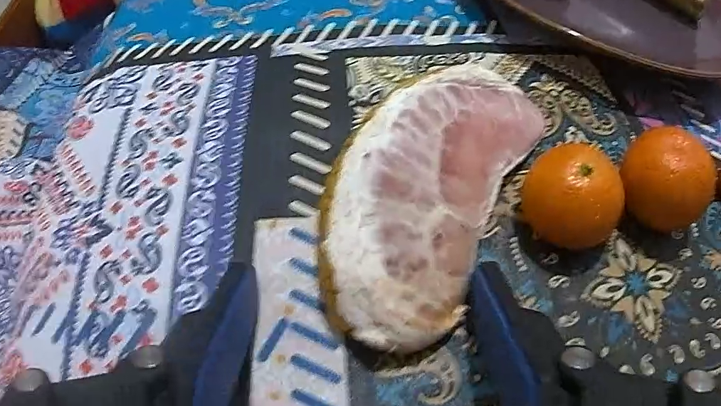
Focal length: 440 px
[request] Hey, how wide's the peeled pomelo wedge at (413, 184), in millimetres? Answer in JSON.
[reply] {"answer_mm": 47}
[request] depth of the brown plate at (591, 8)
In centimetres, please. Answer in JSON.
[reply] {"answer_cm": 21.4}
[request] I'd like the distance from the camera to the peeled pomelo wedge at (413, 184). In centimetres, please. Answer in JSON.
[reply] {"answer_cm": 12.5}
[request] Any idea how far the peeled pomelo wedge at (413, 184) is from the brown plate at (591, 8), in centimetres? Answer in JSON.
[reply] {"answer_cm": 17.2}
